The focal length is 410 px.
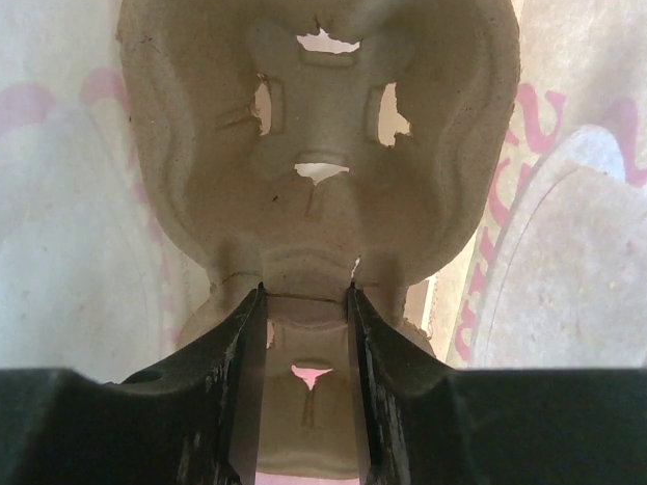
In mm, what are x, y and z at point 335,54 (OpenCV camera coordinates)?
(4, -63, 136)

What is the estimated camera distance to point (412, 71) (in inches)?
5.03

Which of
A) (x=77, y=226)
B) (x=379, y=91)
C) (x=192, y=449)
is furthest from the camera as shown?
(x=77, y=226)

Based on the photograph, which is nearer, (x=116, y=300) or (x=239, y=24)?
(x=239, y=24)

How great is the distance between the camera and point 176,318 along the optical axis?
0.663 ft

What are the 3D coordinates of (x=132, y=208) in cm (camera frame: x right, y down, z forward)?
(-8.0, -1.4, 17.1)

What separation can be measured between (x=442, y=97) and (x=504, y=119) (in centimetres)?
1.8

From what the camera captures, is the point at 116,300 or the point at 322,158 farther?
the point at 116,300

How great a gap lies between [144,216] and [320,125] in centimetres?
8.6

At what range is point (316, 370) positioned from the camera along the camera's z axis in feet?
0.533

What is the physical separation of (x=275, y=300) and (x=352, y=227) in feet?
0.122

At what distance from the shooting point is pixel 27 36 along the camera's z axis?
13.2cm

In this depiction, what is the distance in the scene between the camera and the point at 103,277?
0.176m

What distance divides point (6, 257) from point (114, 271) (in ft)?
0.126

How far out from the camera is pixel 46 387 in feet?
0.119

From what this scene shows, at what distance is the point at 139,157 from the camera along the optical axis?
0.125m

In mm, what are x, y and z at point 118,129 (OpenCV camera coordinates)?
(-79, -44, 157)

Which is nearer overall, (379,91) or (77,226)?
(379,91)

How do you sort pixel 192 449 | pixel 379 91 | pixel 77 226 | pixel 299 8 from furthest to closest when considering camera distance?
pixel 77 226
pixel 379 91
pixel 299 8
pixel 192 449

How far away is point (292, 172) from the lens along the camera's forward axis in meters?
0.156

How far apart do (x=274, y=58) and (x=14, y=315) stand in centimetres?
14.4

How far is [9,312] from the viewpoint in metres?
0.162

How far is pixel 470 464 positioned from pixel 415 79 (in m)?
0.117
